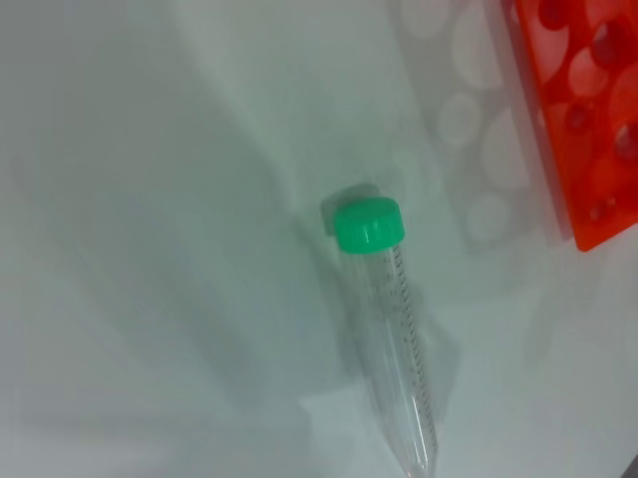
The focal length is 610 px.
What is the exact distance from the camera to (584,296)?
24.2 centimetres

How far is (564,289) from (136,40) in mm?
178

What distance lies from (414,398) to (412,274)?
47 mm

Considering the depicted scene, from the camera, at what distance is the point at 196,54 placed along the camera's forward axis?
17.3 cm

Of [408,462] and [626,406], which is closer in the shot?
[408,462]

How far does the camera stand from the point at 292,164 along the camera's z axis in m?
0.190

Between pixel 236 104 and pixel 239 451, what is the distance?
11.9 centimetres

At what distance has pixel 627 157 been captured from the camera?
0.214 meters

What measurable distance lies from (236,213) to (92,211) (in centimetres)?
4.2

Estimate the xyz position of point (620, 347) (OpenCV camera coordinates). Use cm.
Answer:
(12.9, 4.4, 25.6)

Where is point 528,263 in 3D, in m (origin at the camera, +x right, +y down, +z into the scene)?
(0.081, 0.008, 0.229)

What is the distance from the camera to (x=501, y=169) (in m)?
0.214

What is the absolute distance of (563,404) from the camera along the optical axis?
10.04 inches

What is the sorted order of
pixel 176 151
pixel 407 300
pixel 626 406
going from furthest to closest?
1. pixel 626 406
2. pixel 407 300
3. pixel 176 151

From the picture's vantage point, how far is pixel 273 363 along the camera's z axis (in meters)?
0.208

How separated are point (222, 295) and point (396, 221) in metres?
0.060

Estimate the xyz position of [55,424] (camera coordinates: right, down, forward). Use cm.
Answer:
(-8.0, 5.7, 19.0)

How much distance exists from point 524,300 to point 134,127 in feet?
0.508

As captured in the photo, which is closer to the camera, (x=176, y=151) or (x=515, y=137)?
(x=176, y=151)

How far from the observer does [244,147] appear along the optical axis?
18.4 cm

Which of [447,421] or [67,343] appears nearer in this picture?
[67,343]

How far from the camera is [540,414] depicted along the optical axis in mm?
253

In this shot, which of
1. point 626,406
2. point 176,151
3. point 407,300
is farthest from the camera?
point 626,406
